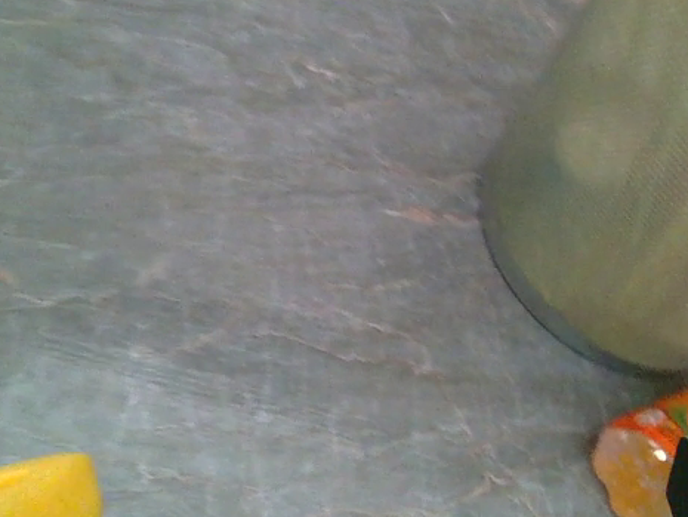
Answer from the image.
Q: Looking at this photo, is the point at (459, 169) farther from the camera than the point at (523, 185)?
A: yes
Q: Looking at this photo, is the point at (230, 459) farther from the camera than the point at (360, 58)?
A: no
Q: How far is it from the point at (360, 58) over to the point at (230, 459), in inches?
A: around 11.5 in
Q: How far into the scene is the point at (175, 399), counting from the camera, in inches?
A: around 11.2 in
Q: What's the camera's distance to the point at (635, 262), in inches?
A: around 11.0 in
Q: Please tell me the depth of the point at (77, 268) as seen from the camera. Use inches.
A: around 11.9 in
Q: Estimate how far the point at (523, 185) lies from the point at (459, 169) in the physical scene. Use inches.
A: around 2.8 in
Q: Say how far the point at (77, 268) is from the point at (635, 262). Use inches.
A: around 11.0 in
